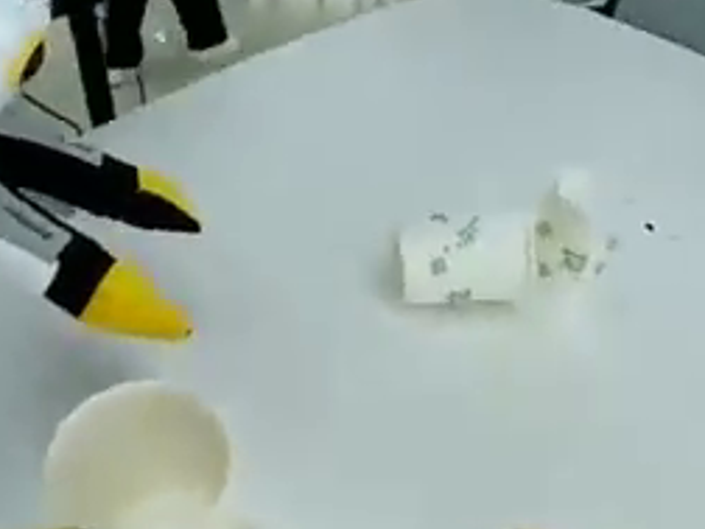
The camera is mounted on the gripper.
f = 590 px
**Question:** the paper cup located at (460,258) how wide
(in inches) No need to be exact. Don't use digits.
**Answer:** two inches

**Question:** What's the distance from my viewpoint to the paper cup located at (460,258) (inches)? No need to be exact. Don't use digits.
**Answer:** fourteen inches

